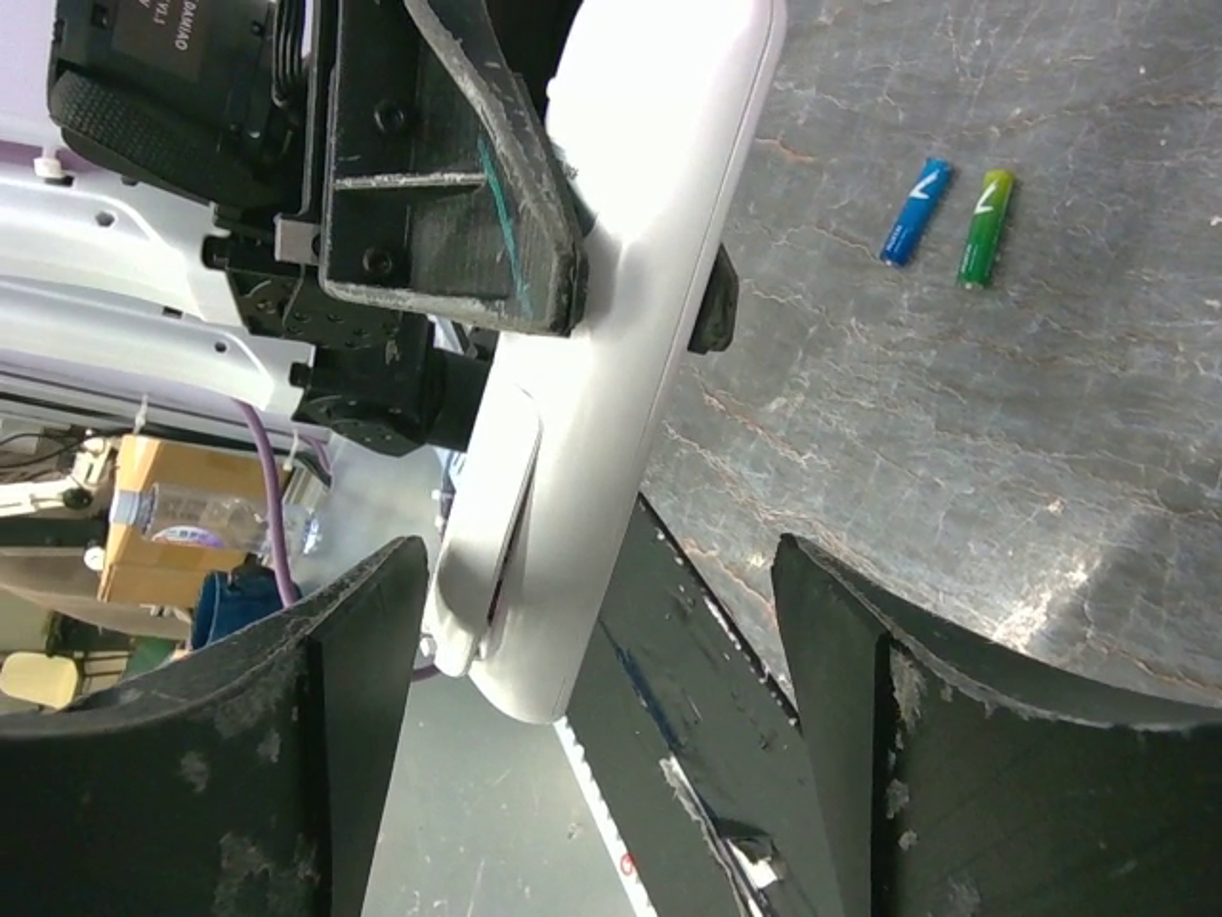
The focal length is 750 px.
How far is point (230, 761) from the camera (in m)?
0.071
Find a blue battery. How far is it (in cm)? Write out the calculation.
Location: (930, 186)
Edges: (889, 265), (943, 161)
Apparent size = √((943 - 889)² + (265 - 161)²) = 117 px
Physical size ≈ 4.3 cm
Depth = focal length · physical size / apparent size = 750 · 4.3 / 117 = 27.6 cm
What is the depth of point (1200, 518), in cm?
21.1
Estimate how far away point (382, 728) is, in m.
0.119
